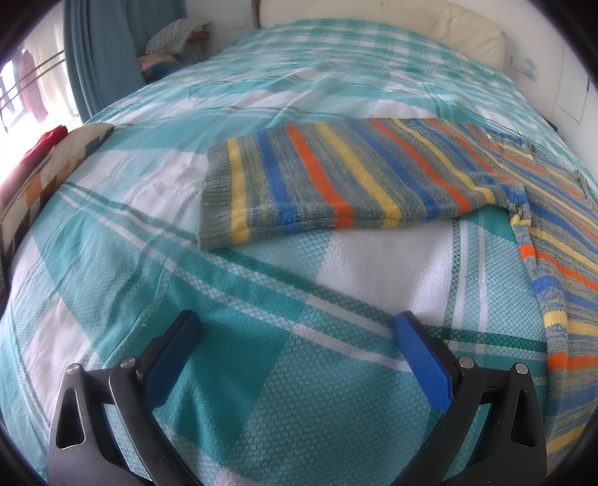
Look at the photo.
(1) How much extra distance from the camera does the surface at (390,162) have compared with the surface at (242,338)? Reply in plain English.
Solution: Seen from the camera, the surface at (390,162) lies further off than the surface at (242,338) by about 5.7 centimetres.
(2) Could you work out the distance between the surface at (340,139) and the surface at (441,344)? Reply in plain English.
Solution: Between the surface at (340,139) and the surface at (441,344), the distance is 15.3 centimetres.
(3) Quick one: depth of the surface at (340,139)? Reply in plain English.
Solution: The surface at (340,139) appears at a camera distance of 16.1 centimetres.
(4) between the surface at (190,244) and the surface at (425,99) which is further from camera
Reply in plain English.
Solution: Ranking the surface at (190,244) and the surface at (425,99) by depth, the farther comes out as the surface at (425,99).
